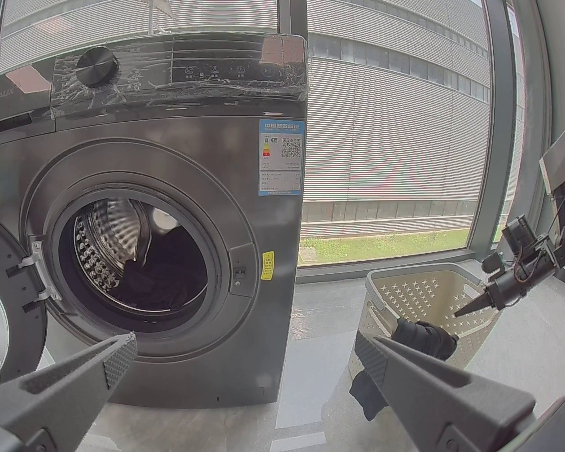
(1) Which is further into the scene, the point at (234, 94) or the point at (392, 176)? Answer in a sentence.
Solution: The point at (392, 176) is deeper.
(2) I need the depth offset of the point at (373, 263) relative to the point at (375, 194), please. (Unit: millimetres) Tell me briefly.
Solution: Something like 178 mm.
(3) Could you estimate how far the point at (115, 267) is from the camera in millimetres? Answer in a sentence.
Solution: It's roughly 492 mm from the lens.
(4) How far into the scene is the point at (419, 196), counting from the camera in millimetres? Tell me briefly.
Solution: Looks like 1224 mm.
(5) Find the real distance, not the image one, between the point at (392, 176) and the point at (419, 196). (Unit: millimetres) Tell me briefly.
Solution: Around 243 mm.
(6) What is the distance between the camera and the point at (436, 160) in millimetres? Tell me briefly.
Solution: Depth: 1178 mm.
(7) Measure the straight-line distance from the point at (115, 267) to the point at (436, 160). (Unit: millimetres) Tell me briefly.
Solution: Straight line: 1526 mm.
